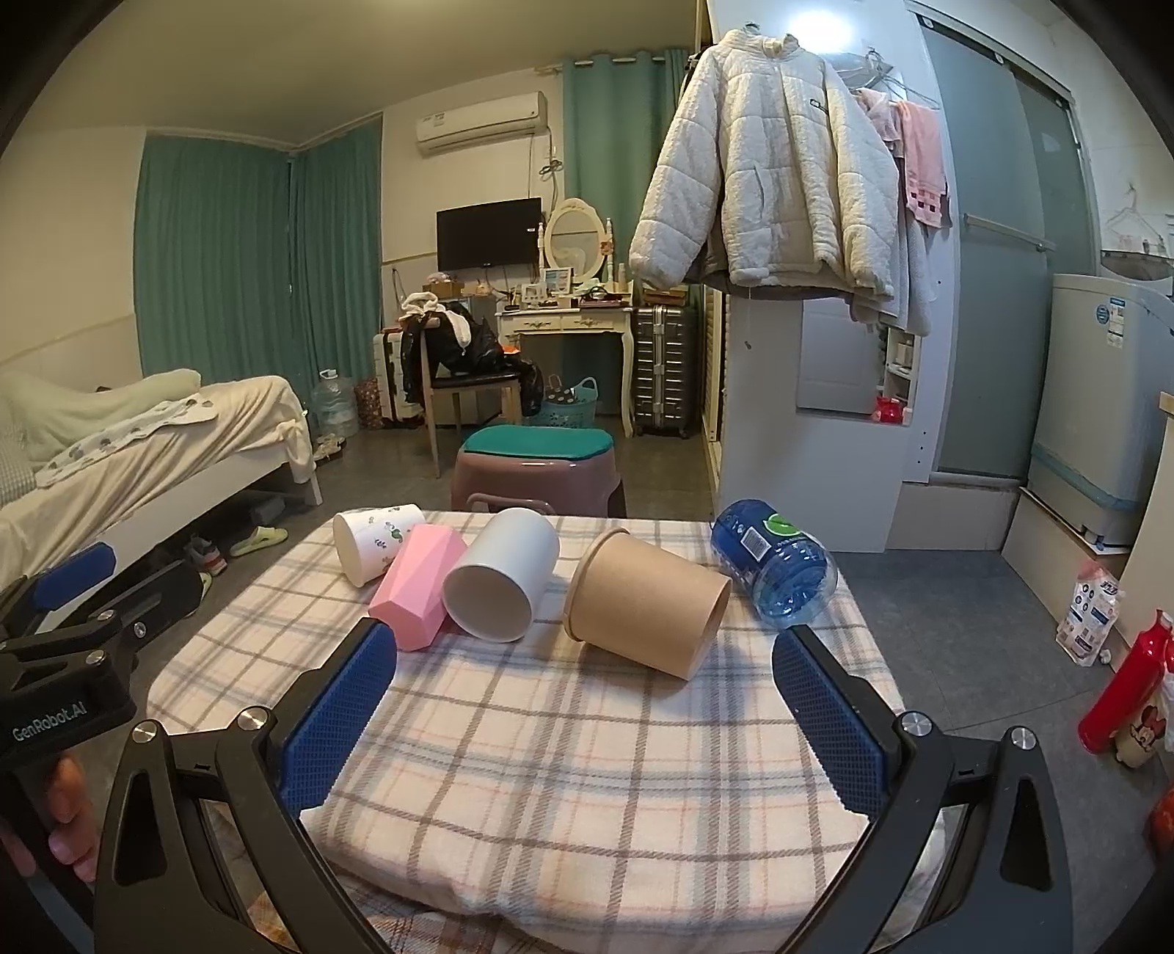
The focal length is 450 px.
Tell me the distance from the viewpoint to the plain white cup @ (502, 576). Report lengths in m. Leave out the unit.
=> 0.301
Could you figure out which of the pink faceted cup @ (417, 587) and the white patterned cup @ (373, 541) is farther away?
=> white patterned cup
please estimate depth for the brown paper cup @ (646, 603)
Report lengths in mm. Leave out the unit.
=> 265
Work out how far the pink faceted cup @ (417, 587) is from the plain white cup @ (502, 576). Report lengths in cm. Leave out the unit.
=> 6.7
